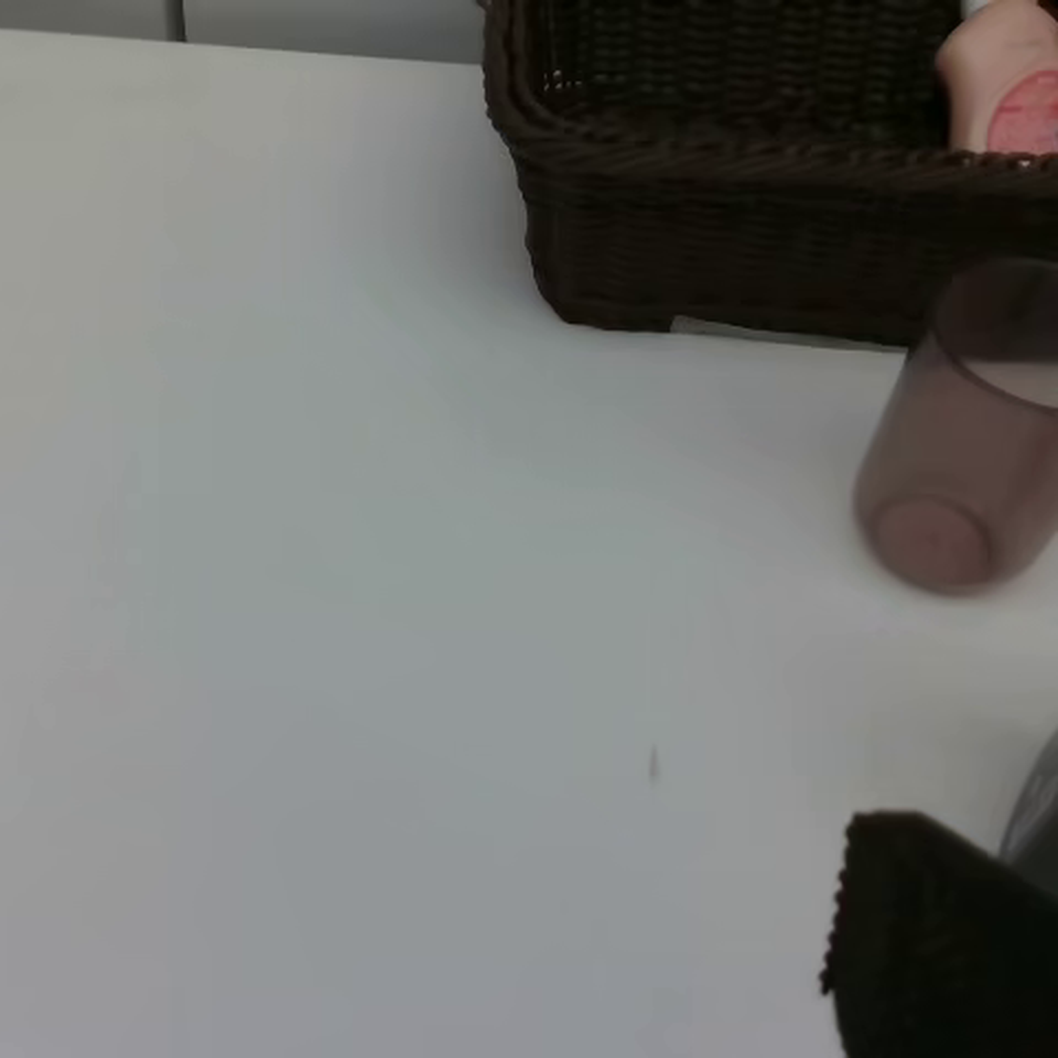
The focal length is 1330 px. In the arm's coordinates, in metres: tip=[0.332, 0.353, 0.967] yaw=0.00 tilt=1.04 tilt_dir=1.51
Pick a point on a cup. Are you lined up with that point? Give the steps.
Cup: at (962, 452)
Where the gripper would land, going straight down: below the image
Offset right in the image ~ 0.198 m
Offset up in the image ~ 0.211 m
Image right, in the arm's axes = (cos(yaw), sin(yaw)) = (cos(0.00), sin(0.00)) = (1.000, 0.000)
Image up, in the arm's axes = (-sin(yaw), cos(yaw)) = (0.000, 1.000)
Move = offset right * image right + offset up * image up = 0.198 * (1.000, 0.000) + 0.211 * (0.000, 1.000) = (0.198, 0.211) m
Target = tip + move = (0.332, 0.353) + (0.198, 0.211) = (0.530, 0.564) m
Distance to move = sqrt(0.198**2 + 0.211**2) = 0.289 m
Lined up (within 0.02 m)? 0.289 >= 0.02, so no
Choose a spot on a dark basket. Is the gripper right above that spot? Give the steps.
Dark basket: at (750, 177)
Where the gripper would land, going straight down: below the image
Offset right in the image ~ 0.145 m
Offset up in the image ~ 0.311 m
Image right, in the arm's axes = (cos(yaw), sin(yaw)) = (cos(0.00), sin(0.00)) = (1.000, 0.000)
Image up, in the arm's axes = (-sin(yaw), cos(yaw)) = (0.000, 1.000)
Move = offset right * image right + offset up * image up = 0.145 * (1.000, 0.000) + 0.311 * (0.000, 1.000) = (0.145, 0.311) m
Target = tip + move = (0.332, 0.353) + (0.145, 0.311) = (0.477, 0.664) m
Distance to move = sqrt(0.145**2 + 0.311**2) = 0.343 m
Lined up (within 0.02 m)? 0.343 >= 0.02, so no
